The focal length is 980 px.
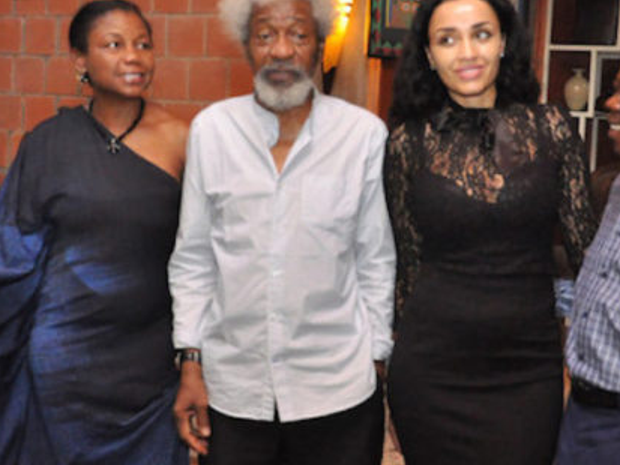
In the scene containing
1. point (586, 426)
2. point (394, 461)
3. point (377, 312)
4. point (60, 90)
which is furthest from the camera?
point (60, 90)

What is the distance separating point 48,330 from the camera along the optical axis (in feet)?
7.06

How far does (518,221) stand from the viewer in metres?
1.83

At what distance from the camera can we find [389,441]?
160 inches

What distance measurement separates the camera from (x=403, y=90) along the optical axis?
1976 mm

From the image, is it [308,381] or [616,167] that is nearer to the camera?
[308,381]

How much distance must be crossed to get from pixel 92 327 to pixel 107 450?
29cm

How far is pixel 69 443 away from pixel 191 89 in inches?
91.0

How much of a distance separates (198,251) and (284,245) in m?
0.22

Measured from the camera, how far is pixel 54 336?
7.04 ft

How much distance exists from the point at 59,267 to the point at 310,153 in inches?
24.4

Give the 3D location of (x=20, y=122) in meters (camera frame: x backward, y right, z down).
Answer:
(-4.82, -1.42, -0.54)

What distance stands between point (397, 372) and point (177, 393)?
19.0 inches

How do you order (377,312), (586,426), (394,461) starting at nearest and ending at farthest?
(586,426), (377,312), (394,461)

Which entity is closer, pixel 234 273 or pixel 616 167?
pixel 234 273

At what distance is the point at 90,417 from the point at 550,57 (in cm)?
369

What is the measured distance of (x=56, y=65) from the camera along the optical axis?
464 cm

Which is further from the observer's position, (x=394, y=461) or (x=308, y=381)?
(x=394, y=461)

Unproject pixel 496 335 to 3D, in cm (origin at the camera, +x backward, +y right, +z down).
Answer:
(-184, 35, 20)

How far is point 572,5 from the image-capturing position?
5079mm

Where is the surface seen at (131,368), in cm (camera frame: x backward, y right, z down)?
(-214, -39, 30)

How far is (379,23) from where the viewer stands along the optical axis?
385 cm

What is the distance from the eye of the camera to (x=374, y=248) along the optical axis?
6.46 ft
